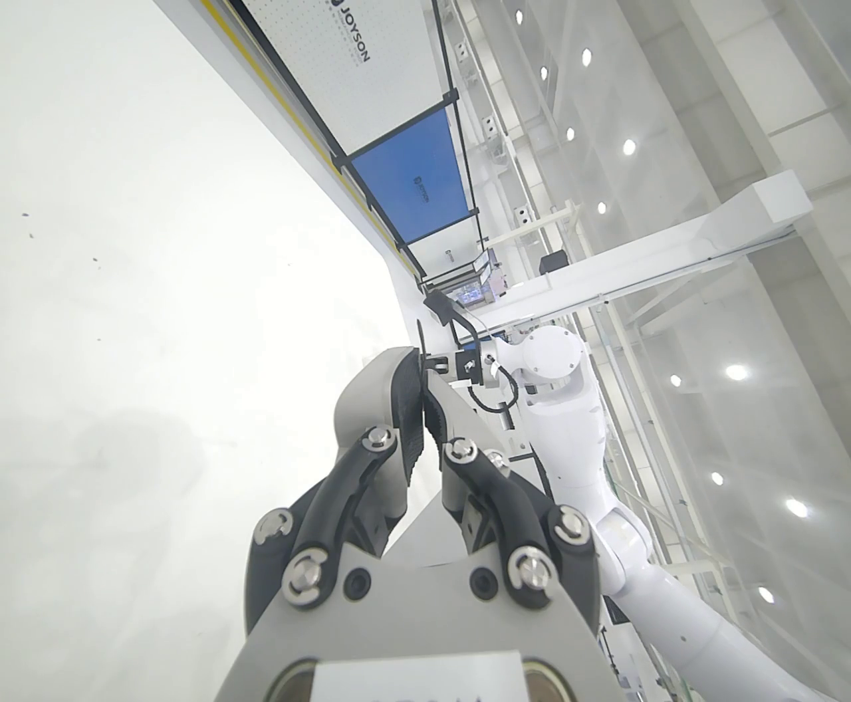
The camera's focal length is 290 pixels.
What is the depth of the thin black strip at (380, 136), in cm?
156.6
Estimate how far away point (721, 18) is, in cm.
234.2
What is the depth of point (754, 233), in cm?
214.4
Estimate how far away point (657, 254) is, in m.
2.561
